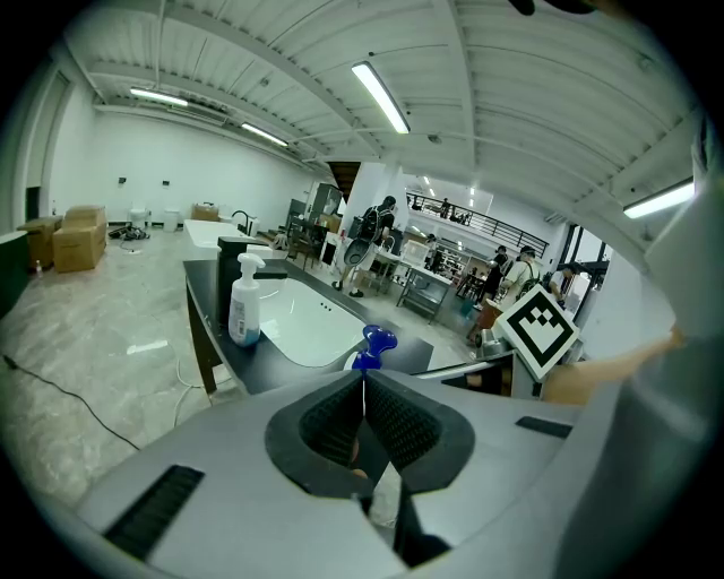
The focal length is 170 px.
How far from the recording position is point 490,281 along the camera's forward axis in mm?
3442

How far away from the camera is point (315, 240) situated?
3.70 m

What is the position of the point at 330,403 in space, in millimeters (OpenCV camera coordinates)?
(-15, 56, 74)

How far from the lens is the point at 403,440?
69 mm

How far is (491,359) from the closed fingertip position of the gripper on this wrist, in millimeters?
115

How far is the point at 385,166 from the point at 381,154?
0.33 m

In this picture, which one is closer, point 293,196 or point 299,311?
point 299,311

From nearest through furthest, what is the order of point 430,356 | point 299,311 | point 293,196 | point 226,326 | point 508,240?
point 226,326
point 430,356
point 299,311
point 508,240
point 293,196

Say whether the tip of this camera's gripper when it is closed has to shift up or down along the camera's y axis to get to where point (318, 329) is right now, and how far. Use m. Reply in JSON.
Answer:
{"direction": "down", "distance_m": 0.081}

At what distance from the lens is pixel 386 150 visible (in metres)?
3.04

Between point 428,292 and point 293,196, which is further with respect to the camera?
point 293,196

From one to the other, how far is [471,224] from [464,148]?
2069 mm

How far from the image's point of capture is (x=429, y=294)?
304.6cm

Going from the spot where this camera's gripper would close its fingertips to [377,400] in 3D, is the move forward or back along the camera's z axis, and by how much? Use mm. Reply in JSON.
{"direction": "back", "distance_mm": 20}

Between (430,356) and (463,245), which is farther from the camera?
(463,245)

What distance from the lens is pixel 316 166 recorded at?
4485mm

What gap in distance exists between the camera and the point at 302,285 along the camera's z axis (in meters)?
0.69

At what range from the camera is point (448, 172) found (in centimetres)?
270.4

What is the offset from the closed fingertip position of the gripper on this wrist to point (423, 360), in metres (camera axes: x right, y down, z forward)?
(0.175, 0.159, 0.361)

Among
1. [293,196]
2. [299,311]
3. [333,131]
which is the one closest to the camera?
[299,311]

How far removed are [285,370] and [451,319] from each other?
3.44m

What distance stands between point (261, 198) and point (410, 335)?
5392 millimetres

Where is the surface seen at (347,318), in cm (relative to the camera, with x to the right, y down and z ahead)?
(-5.0, 10.5, 60.0)

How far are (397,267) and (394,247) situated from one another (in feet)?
1.46

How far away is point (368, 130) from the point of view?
2.31 m

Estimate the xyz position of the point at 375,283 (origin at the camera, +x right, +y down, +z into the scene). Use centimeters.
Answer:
(26.8, -11.3, 351.8)

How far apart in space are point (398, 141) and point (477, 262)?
322.5 centimetres
